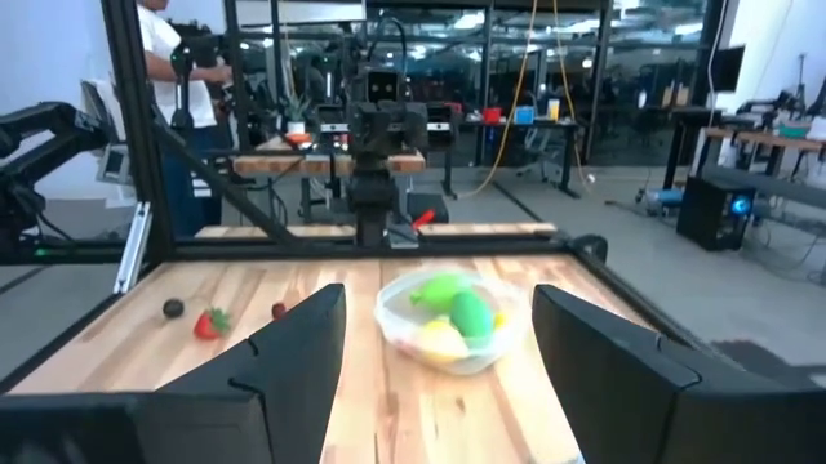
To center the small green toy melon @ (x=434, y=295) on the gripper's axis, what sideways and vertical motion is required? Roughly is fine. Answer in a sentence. The alignment correction needed for the small green toy melon @ (x=434, y=295) in the gripper frame is 2 centimeters to the right and 21 centimeters down.
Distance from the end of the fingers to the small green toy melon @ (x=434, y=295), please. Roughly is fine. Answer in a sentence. From the fingertips, the distance to the small green toy melon @ (x=434, y=295) comes to 43 centimeters.
